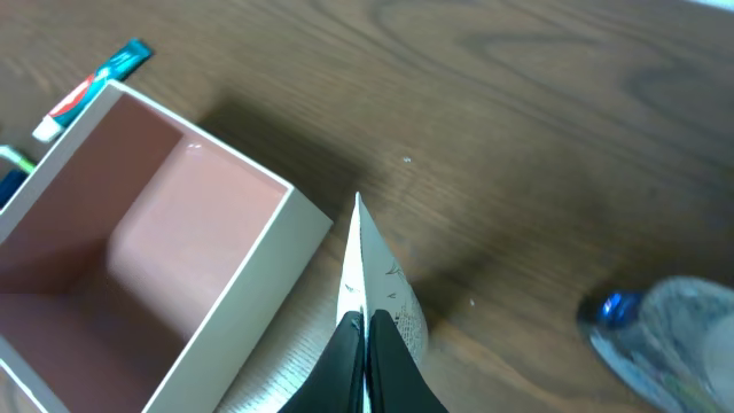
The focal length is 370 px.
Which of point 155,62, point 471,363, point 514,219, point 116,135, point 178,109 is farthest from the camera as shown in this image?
point 155,62

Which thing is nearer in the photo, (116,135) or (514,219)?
(514,219)

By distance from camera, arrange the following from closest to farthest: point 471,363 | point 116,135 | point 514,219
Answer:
1. point 471,363
2. point 514,219
3. point 116,135

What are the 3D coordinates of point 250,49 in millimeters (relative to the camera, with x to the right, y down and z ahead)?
(-118, -162, 387)

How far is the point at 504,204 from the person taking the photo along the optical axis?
0.29 metres

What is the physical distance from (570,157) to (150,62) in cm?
43.5

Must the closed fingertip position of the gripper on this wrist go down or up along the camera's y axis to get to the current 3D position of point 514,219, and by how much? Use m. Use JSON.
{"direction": "up", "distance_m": 0.023}

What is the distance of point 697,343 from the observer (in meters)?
0.15

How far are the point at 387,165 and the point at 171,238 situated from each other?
20.7 centimetres

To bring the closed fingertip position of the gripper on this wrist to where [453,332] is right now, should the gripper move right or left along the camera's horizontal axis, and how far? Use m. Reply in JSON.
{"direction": "right", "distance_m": 0.066}

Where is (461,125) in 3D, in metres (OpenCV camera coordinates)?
(0.083, -0.067, 0.316)

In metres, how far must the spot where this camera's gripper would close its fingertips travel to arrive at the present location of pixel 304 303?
0.21

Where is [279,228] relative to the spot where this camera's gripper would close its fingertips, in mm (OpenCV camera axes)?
(-52, -20, 138)

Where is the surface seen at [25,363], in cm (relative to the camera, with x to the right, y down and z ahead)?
(-22.0, 10.3, 24.0)

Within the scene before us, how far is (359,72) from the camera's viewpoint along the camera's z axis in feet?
1.15

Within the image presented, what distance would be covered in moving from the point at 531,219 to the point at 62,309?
0.41m

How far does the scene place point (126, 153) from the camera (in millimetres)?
322

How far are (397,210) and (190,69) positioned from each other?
276 mm

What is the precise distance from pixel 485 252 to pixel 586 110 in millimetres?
143

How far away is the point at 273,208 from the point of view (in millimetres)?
327

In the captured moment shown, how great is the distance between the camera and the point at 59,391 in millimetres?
235

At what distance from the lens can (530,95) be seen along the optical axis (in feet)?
1.02

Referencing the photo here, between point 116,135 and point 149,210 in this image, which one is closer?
point 116,135

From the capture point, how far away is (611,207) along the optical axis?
27.3 centimetres

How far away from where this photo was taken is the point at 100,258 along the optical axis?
0.35 meters

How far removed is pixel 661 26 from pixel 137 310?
1.660ft
